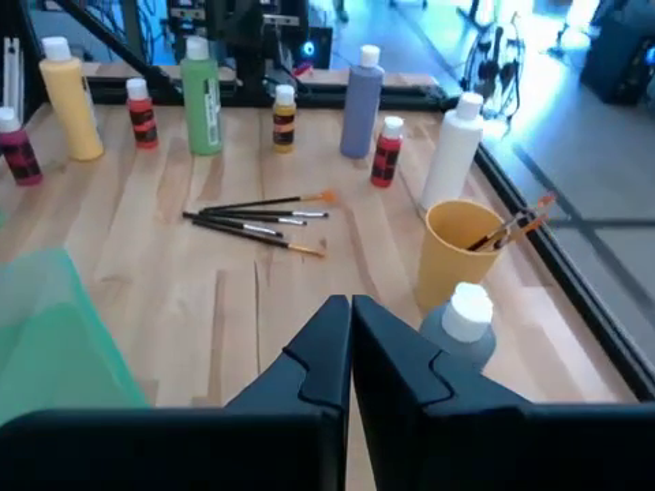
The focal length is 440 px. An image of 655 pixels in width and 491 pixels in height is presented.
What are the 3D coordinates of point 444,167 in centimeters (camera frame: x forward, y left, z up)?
(56.8, -14.8, 10.0)

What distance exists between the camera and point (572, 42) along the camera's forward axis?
151.70 inches

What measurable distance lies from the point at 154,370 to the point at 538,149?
105.05 inches

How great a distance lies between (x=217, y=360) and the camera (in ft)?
1.364

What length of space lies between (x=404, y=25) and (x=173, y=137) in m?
3.848

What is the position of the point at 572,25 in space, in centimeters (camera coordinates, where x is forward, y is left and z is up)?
(402.5, -222.3, 200.2)

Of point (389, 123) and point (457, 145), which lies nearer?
point (457, 145)

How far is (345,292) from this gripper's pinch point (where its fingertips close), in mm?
388

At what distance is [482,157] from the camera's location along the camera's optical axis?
71.8 centimetres

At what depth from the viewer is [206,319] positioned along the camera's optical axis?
449 mm

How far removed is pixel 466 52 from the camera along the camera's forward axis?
3.527m

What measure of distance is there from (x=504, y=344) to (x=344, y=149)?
385 millimetres

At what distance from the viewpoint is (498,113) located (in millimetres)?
2791

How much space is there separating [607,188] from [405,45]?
6.510 ft

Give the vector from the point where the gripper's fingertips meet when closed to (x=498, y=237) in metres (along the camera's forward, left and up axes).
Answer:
(0.326, -0.159, 0.025)

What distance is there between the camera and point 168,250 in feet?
1.690

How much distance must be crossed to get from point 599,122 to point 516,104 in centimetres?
61.5

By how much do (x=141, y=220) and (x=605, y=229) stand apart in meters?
2.134

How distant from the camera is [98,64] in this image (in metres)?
0.868

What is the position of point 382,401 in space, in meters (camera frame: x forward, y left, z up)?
(0.078, -0.010, -0.027)

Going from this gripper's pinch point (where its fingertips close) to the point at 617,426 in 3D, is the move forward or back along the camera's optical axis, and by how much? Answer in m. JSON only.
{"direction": "back", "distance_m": 0.074}

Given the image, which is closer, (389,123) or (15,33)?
(389,123)

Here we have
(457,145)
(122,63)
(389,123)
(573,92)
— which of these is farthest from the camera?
(573,92)

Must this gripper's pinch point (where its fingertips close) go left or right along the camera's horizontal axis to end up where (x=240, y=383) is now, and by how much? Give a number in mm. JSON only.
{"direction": "left", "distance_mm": 87}

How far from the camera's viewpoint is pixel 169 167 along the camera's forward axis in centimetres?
64.0

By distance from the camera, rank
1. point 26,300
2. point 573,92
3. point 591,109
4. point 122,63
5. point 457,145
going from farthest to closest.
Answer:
point 573,92 → point 591,109 → point 122,63 → point 457,145 → point 26,300

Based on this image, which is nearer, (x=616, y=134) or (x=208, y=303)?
(x=208, y=303)
